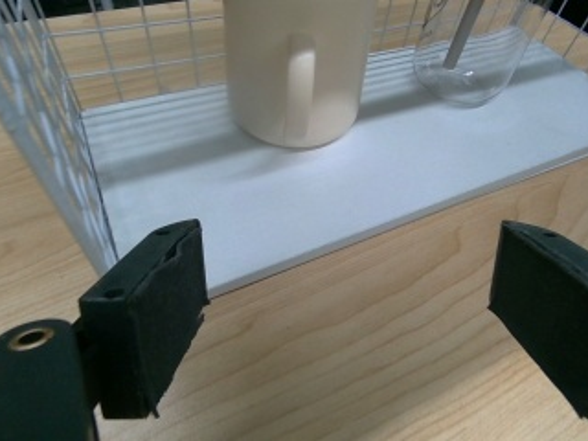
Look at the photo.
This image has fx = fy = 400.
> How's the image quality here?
Slightly soft and grainy, but usable.
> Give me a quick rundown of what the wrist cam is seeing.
A cream mug and a clear glass vessel with a grey stick in it stand on a white board, with white wire mesh along the side and back. The board is on a light wood-grain surface. Dark gripper fingers show at the left and right edges.
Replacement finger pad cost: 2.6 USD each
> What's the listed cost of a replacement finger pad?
2.6 USD each
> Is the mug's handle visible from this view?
Yes, the handle is facing the camera.
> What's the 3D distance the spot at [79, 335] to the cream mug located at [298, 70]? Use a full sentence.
From the spot at [79, 335] to the cream mug located at [298, 70] it is 14.0 cm.
